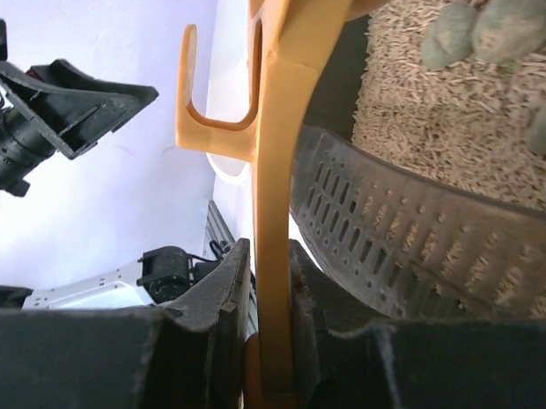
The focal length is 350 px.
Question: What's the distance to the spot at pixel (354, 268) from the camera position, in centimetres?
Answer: The depth is 15.7 cm.

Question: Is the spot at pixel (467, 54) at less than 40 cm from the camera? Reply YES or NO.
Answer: YES

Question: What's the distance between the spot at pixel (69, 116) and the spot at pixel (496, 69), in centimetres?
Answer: Approximately 35.1 cm.

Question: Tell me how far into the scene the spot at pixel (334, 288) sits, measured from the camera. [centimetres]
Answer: About 9.5 cm from the camera.

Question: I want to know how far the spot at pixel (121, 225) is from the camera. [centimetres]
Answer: 84.3 cm, roughly.

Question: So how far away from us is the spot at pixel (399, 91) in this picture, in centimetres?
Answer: I'd estimate 20.2 cm.

